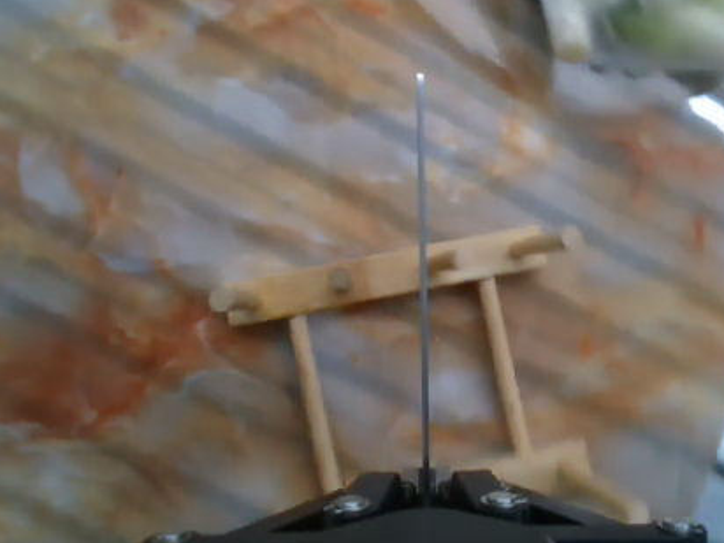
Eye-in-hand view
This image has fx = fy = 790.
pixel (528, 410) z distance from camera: 39.7 cm
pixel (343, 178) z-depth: 39.8 cm
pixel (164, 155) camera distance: 39.6 cm
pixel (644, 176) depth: 40.4 cm
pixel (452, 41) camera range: 40.3 cm
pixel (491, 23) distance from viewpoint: 40.4 cm
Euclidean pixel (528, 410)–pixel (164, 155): 21.9 cm
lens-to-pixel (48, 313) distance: 39.1 cm
